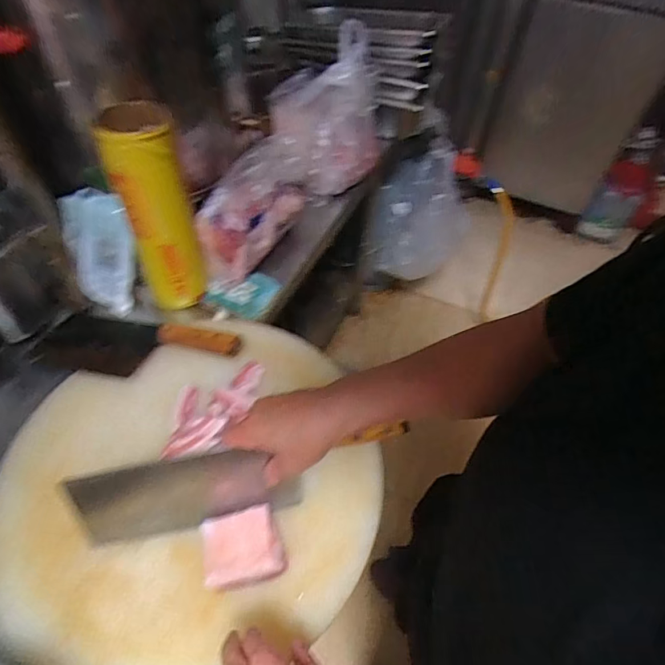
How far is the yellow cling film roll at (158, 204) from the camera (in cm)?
58.1
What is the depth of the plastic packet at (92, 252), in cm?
62.0
